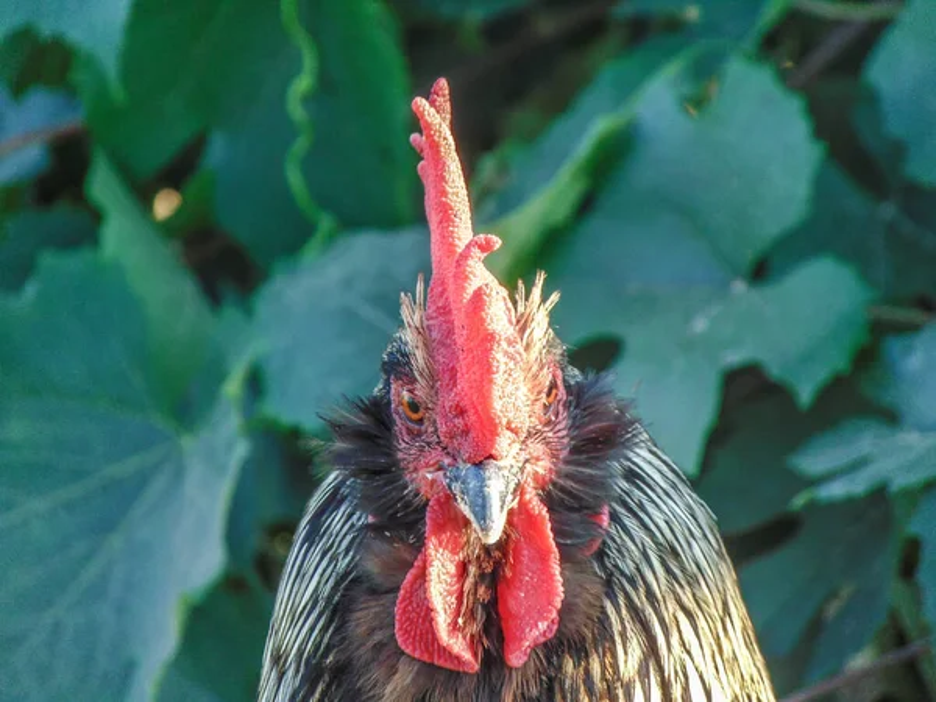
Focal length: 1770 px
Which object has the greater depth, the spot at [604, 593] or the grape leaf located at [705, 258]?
I think the grape leaf located at [705, 258].

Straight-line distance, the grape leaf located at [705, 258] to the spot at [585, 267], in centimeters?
They're about 3.7 cm apart.

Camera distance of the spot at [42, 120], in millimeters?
The camera is 587 mm from the spot at [42, 120].

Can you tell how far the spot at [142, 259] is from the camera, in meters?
It's 0.521 m away.

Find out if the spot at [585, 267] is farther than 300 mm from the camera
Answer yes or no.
Yes.

